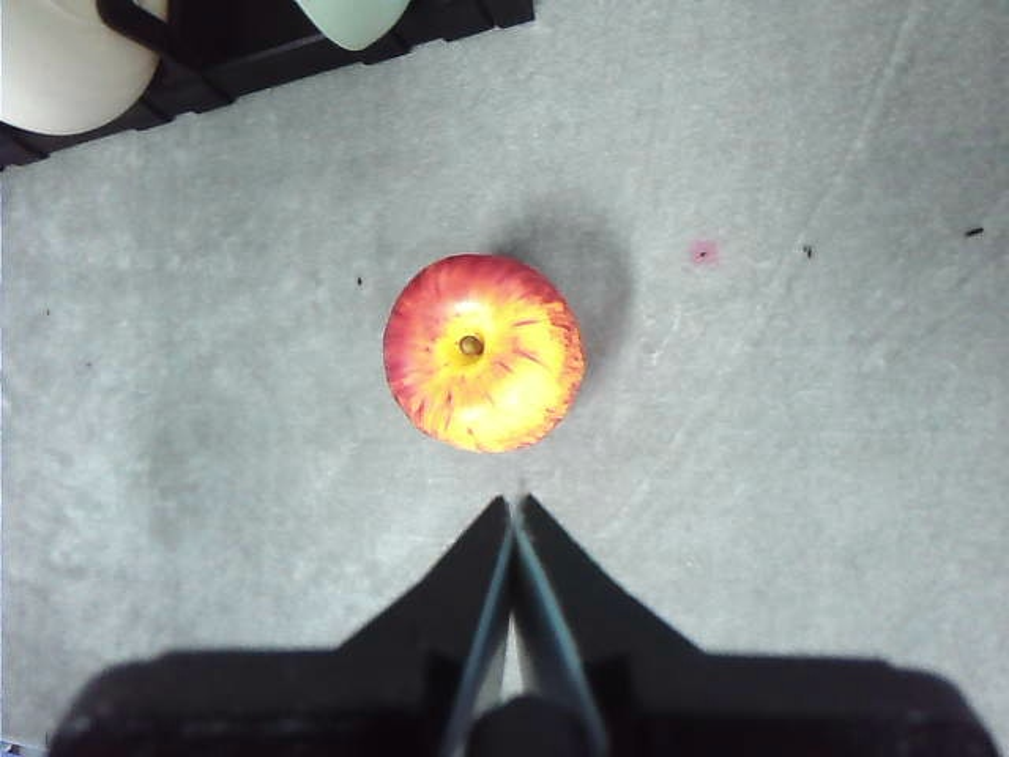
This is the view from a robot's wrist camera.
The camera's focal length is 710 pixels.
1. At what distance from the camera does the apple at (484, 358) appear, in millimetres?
It's 250 mm away.
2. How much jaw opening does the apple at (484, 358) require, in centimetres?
7.3 cm or so.
